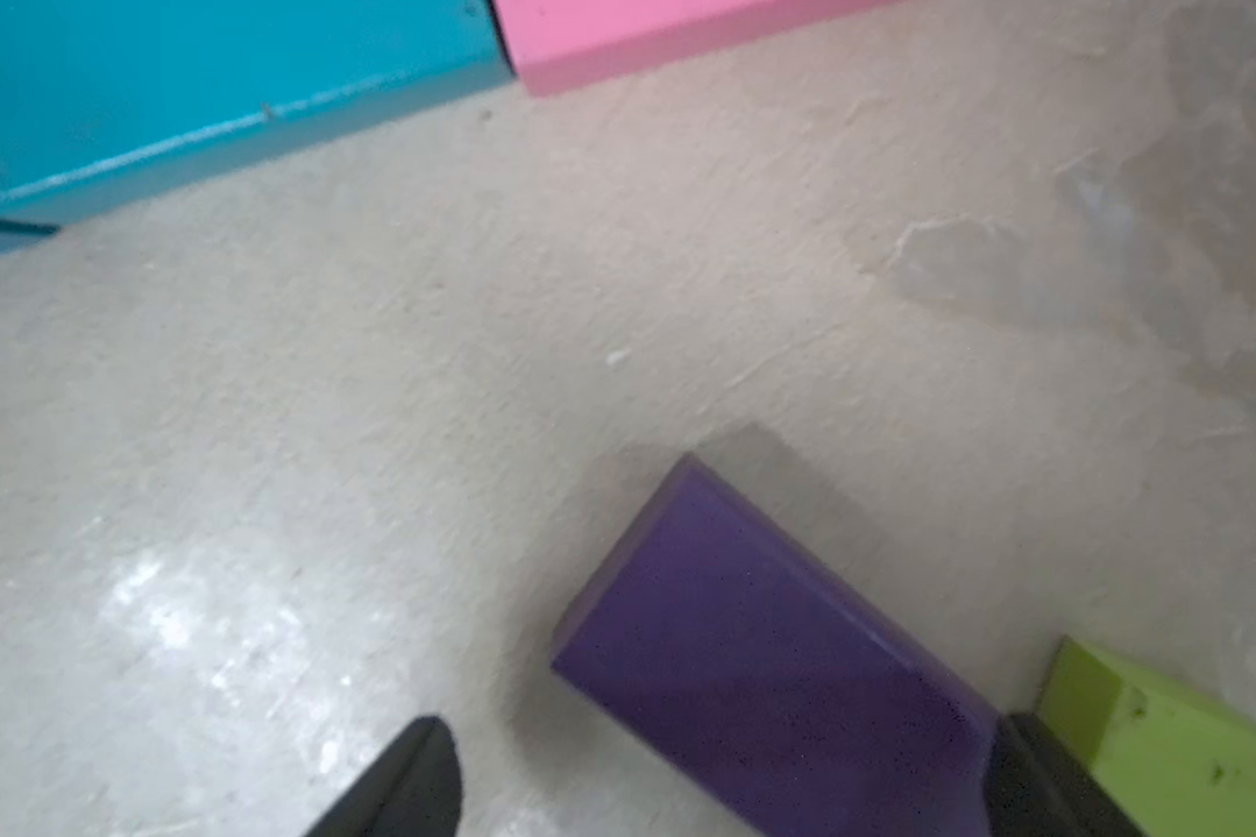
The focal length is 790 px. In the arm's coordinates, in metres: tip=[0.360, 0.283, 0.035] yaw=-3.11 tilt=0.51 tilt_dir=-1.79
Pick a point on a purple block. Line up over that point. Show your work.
Purple block: pixel (780, 711)
Spot straight below the gripper: (723, 758)
Offset right in the picture ~ 0.007 m
Offset up in the picture ~ 0.005 m
Picture right, in the arm's axes = (cos(yaw), sin(yaw)) = (cos(-3.11), sin(-3.11)) = (-1.000, -0.032)
Picture up, in the arm's axes = (-sin(yaw), cos(yaw)) = (0.032, -1.000)
Move = offset right * picture right + offset up * picture up = 0.007 * (-1.000, -0.032) + 0.005 * (0.032, -1.000) = (-0.007, -0.005) m
New position = tip + move = (0.360, 0.283) + (-0.007, -0.005) = (0.353, 0.278) m
Length of the move = sqrt((-0.007)**2 + (-0.005)**2) = 0.009 m
Already lined up (within 0.02 m)? 0.009 < 0.02, so yes
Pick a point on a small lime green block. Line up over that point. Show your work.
Small lime green block: pixel (1165, 758)
Spot straight below the gripper: (723, 758)
Offset right in the picture ~ 0.060 m
Offset up in the picture ~ -0.003 m
Picture right, in the arm's axes = (cos(yaw), sin(yaw)) = (cos(-3.11), sin(-3.11)) = (-1.000, -0.032)
Picture up, in the arm's axes = (-sin(yaw), cos(yaw)) = (0.032, -1.000)
Move = offset right * picture right + offset up * picture up = 0.060 * (-1.000, -0.032) + (-0.003) * (0.032, -1.000) = (-0.060, 0.001) m
New position = tip + move = (0.360, 0.283) + (-0.060, 0.001) = (0.300, 0.284) m
Length of the move = sqrt((-0.060)**2 + 0.001**2) = 0.060 m
Already lined up (within 0.02 m)? 0.060 >= 0.02, so no
